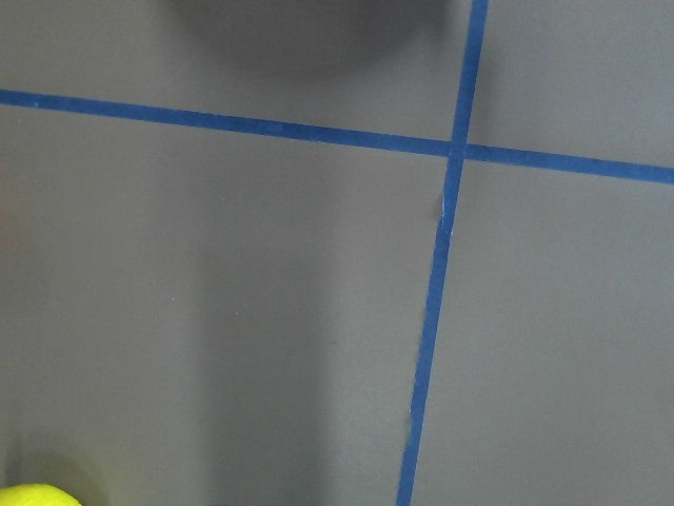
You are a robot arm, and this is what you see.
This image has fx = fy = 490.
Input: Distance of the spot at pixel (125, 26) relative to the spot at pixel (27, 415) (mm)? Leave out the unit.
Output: 287
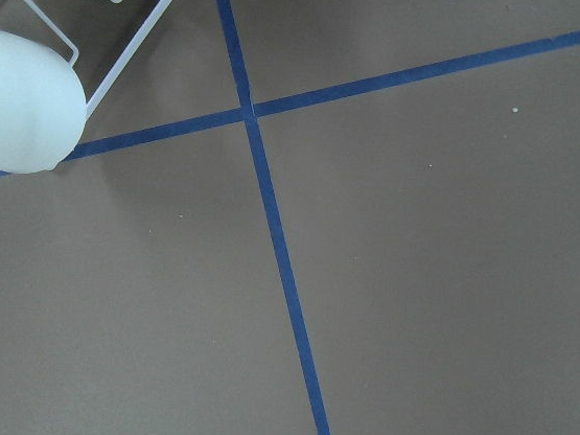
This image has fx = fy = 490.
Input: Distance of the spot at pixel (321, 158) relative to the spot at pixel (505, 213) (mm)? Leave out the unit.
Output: 149
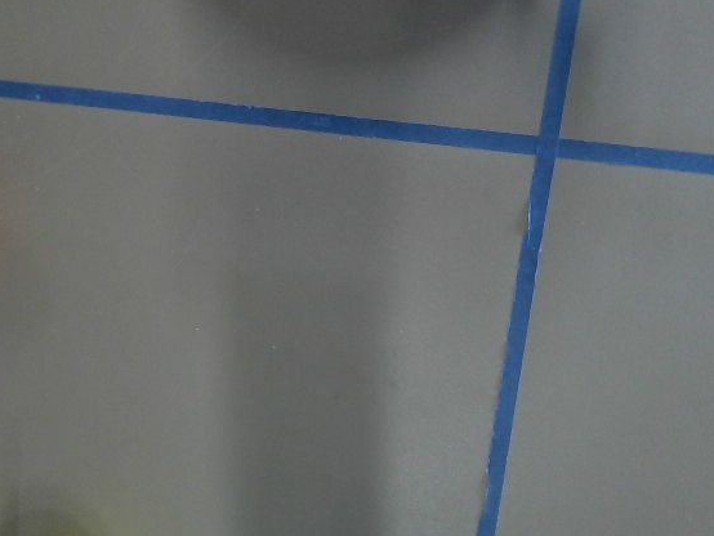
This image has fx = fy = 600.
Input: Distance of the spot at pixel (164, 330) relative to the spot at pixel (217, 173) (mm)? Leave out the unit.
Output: 97
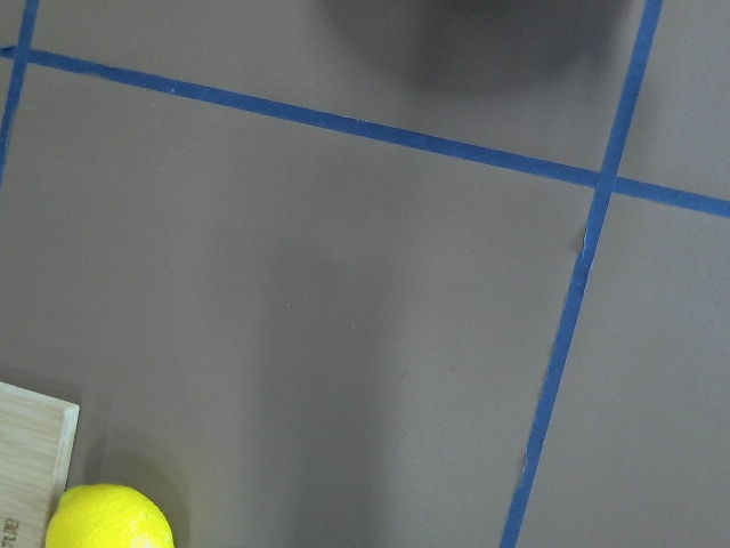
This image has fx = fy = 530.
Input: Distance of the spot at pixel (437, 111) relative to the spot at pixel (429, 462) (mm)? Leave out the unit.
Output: 230
